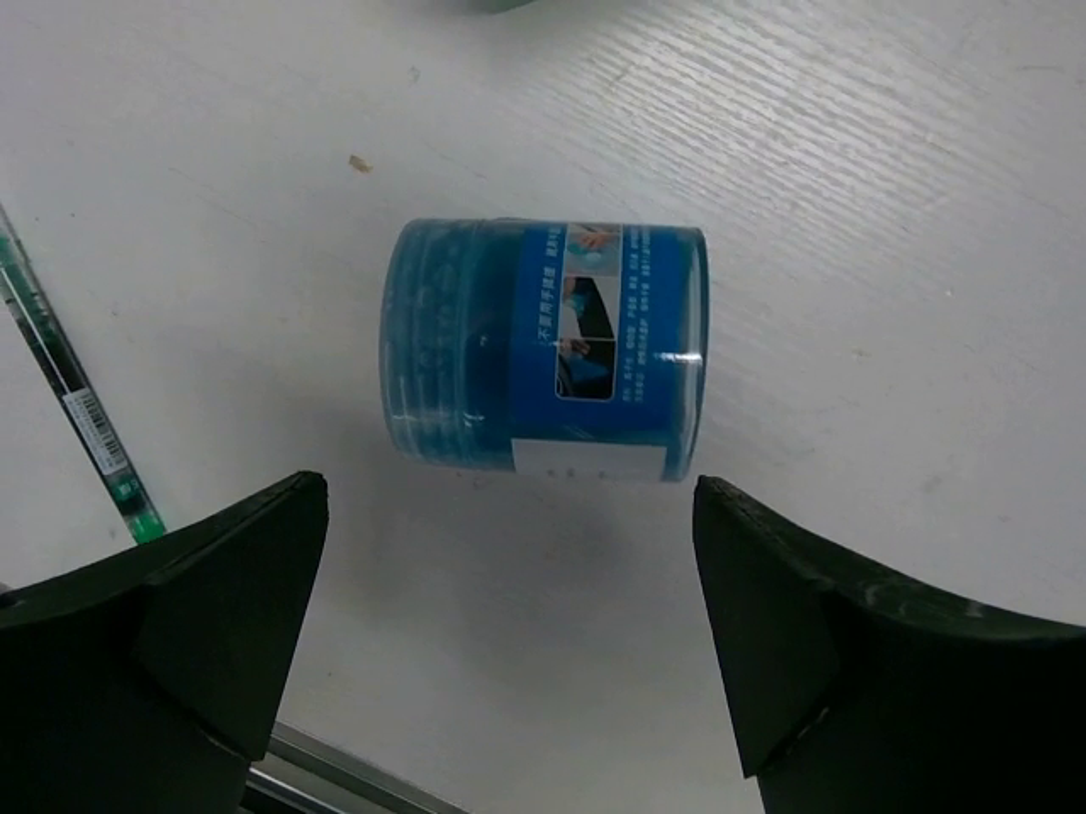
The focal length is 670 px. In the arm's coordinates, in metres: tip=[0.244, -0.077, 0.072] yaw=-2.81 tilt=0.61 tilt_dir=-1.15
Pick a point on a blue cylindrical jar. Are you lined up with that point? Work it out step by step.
Blue cylindrical jar: at (543, 363)
Spot straight below the gripper: (509, 475)
Offset right in the picture ~ 0.008 m
Offset up in the picture ~ 0.028 m
Picture right, in the arm's axes = (cos(yaw), sin(yaw)) = (cos(-2.81), sin(-2.81)) = (-0.946, -0.326)
Picture up, in the arm's axes = (-sin(yaw), cos(yaw)) = (0.326, -0.946)
Move = offset right * picture right + offset up * picture up = 0.008 * (-0.946, -0.326) + 0.028 * (0.326, -0.946) = (0.002, -0.029) m
New position = tip + move = (0.244, -0.077) + (0.002, -0.029) = (0.246, -0.106) m
Length of the move = sqrt(0.002**2 + (-0.029)**2) = 0.029 m
Lined up (within 0.02 m)? 0.029 >= 0.02, so no
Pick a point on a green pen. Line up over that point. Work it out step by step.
Green pen: at (77, 409)
Spot straight below the gripper: (509, 475)
Offset right in the picture ~ -0.153 m
Offset up in the picture ~ -0.003 m
Picture right, in the arm's axes = (cos(yaw), sin(yaw)) = (cos(-2.81), sin(-2.81)) = (-0.946, -0.326)
Picture up, in the arm's axes = (-sin(yaw), cos(yaw)) = (0.326, -0.946)
Move = offset right * picture right + offset up * picture up = -0.153 * (-0.946, -0.326) + (-0.003) * (0.326, -0.946) = (0.144, 0.053) m
New position = tip + move = (0.244, -0.077) + (0.144, 0.053) = (0.388, -0.024) m
Length of the move = sqrt(0.144**2 + 0.053**2) = 0.153 m
Lined up before the move (within 0.02 m)? 0.153 >= 0.02, so no
